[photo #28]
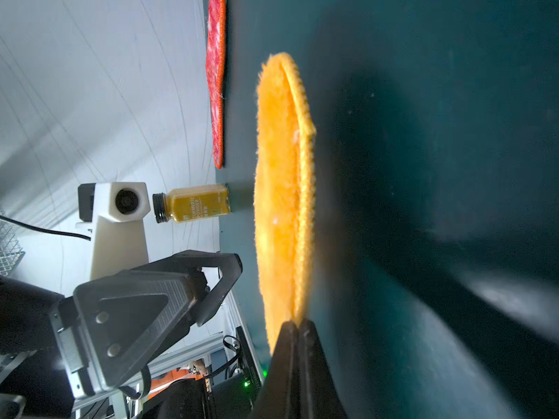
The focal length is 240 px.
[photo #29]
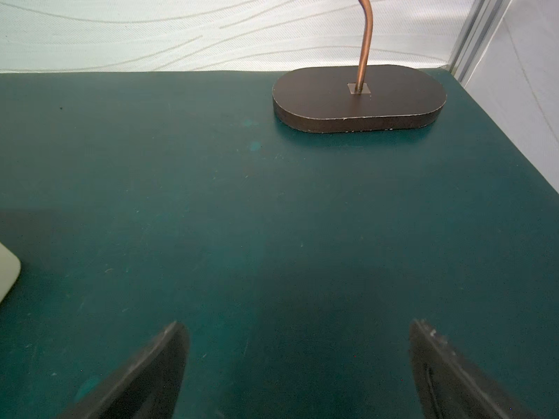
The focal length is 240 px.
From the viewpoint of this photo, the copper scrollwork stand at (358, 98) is 293 mm away.
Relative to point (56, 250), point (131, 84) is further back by 168 mm.
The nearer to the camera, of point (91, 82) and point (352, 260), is point (352, 260).
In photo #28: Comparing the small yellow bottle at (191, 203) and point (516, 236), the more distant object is the small yellow bottle at (191, 203).
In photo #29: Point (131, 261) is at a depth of 193 mm.
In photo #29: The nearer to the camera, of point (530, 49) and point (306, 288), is point (306, 288).
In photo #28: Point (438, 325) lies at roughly 83 mm from the camera.
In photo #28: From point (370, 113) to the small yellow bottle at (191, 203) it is 305 mm.
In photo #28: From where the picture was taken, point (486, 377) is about 71 mm away.
